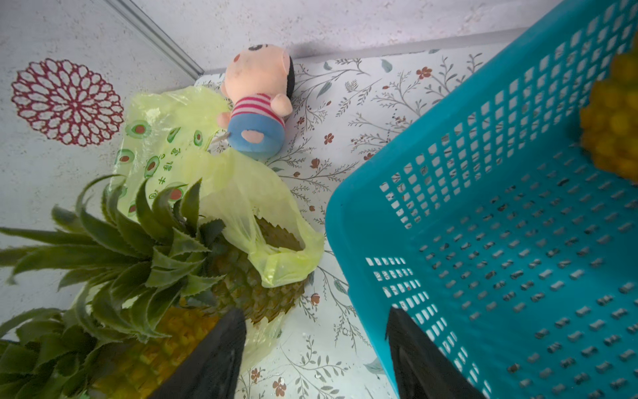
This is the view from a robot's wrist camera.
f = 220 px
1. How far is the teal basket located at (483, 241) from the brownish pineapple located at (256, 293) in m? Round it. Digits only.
0.21
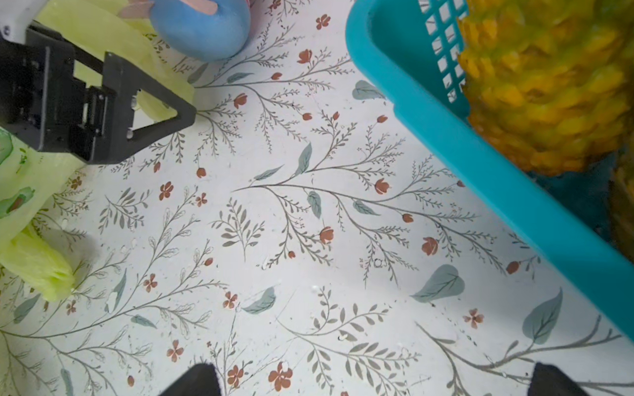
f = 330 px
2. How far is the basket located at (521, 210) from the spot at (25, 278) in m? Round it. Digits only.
0.40
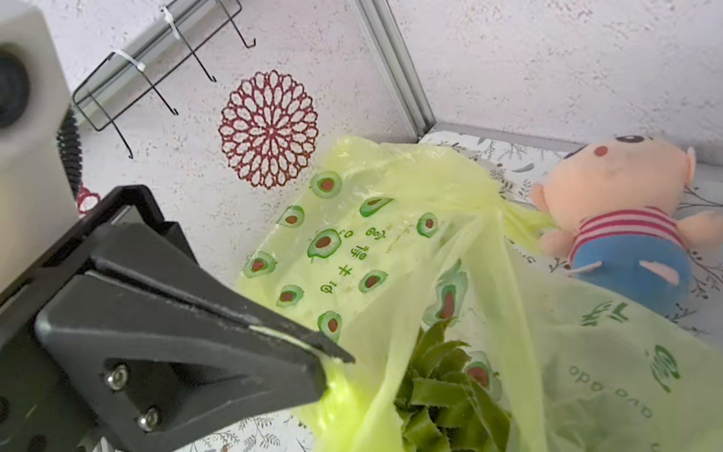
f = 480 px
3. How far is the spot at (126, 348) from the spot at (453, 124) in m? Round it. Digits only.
0.78
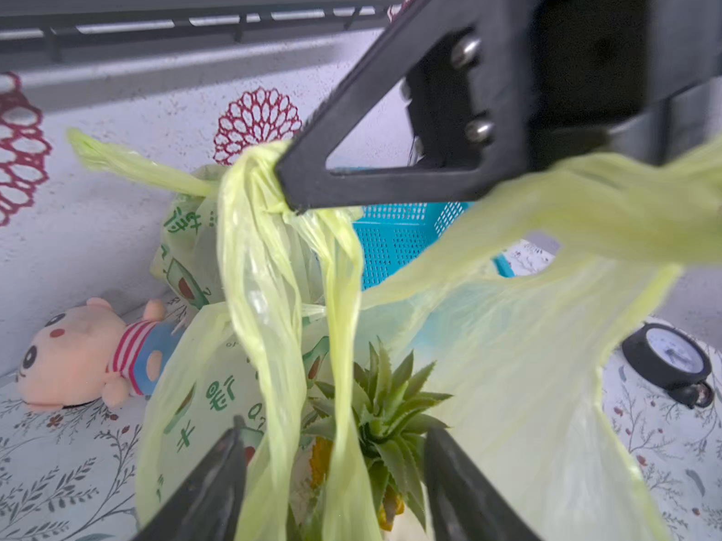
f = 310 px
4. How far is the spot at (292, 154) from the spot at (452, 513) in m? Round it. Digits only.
0.10
